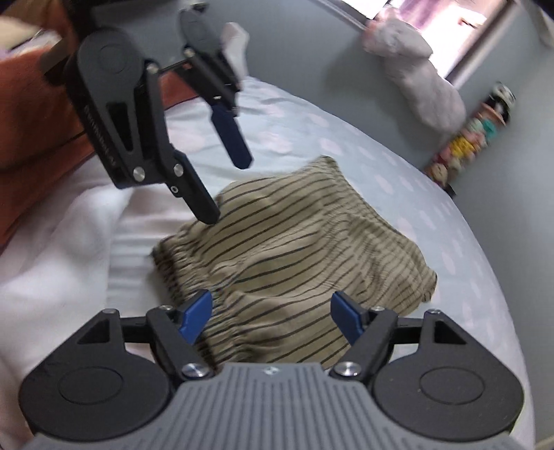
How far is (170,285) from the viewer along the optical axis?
0.231 meters

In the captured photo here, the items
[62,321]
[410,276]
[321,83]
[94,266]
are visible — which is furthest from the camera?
[321,83]

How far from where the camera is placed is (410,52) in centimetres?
104.6

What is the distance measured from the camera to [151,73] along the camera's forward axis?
0.120m

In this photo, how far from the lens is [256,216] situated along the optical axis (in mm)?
284

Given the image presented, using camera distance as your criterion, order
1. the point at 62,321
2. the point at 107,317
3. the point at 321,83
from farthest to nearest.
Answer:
the point at 321,83
the point at 62,321
the point at 107,317

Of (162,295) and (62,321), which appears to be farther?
(162,295)

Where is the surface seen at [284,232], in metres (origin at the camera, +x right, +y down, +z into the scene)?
(0.014, 0.001, 0.295)

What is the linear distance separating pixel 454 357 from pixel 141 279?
24.2cm

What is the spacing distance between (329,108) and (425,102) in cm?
71.4

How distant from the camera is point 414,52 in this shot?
1.036m

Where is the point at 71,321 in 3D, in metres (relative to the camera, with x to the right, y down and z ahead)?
(-0.166, 0.074, 0.159)

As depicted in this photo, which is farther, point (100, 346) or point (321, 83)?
point (321, 83)

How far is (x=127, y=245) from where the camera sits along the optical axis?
0.764 ft

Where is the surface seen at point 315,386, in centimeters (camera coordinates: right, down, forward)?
(1.0, 3.5, 5.1)

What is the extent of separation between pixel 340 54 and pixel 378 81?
0.341m

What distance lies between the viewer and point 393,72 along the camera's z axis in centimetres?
128.3

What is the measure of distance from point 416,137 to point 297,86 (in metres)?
1.101

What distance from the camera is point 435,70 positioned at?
1325 mm

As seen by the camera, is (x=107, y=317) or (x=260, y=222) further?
(x=260, y=222)

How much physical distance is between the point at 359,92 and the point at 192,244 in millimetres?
1718

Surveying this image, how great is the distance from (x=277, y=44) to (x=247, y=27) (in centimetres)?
21.0

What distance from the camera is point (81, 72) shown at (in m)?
0.077
